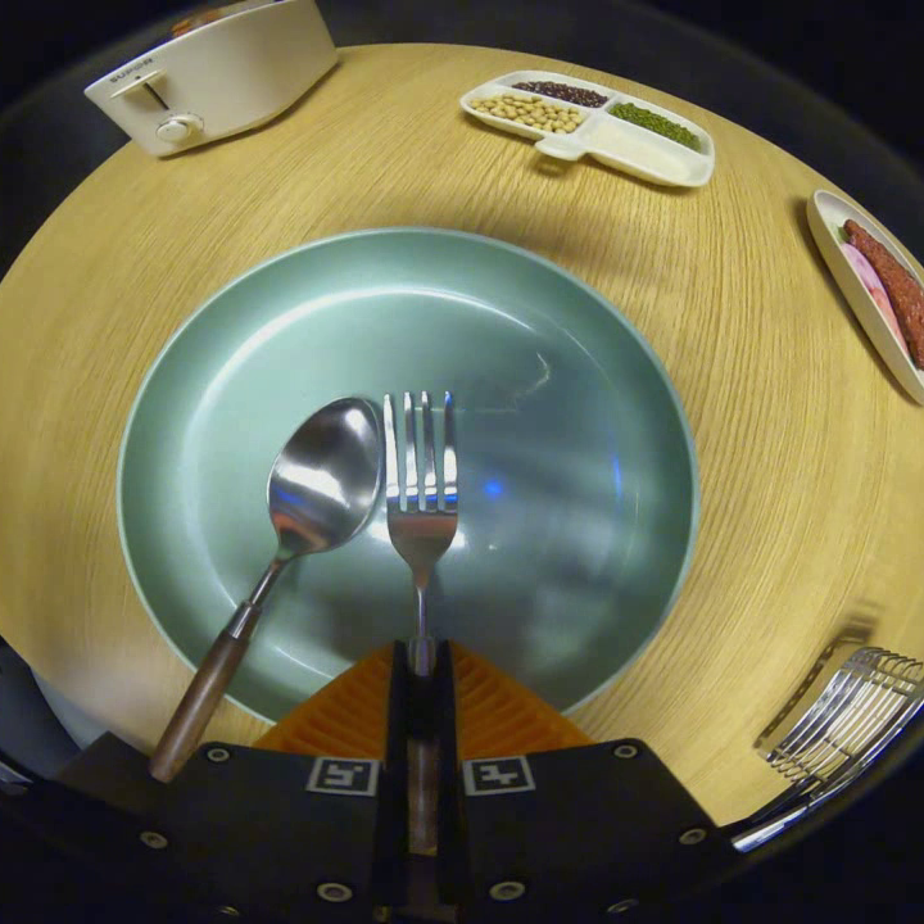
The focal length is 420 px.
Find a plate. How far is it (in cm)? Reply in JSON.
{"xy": [393, 309], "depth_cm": 15.4}
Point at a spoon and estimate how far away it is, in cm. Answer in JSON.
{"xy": [330, 460], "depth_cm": 15.0}
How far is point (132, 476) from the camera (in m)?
0.141
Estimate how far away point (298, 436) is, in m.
0.153
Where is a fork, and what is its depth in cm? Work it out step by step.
Location: (421, 502)
Edge pixels: (389, 534), (456, 532)
Size in the image = sqrt((456 - 389)^2 + (534 - 532)^2) = 67 px
Actual size ≈ 2.4 cm
Distance from the camera = focal length * actual size / size in the image = 420 * 2.4 / 67 = 15.0 cm
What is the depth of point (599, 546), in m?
0.145
